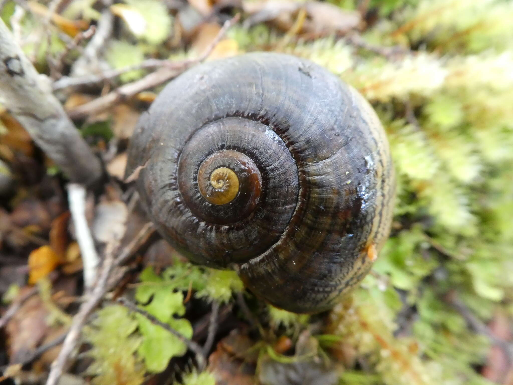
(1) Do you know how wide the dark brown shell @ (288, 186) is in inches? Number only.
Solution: 1.5
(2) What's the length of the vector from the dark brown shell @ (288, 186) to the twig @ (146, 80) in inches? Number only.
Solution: 1.6
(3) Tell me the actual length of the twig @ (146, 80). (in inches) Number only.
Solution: 1.5
